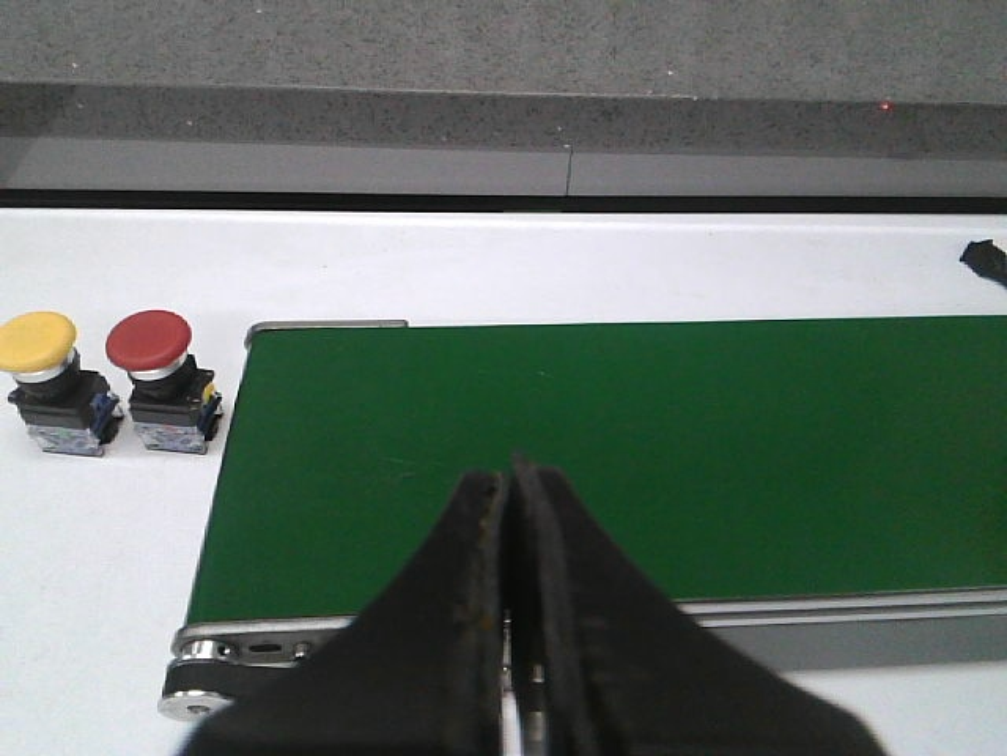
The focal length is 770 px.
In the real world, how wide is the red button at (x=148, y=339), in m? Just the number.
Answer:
0.037
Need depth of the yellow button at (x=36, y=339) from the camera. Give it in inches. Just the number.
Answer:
14.6
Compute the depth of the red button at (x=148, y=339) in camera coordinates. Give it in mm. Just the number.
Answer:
373
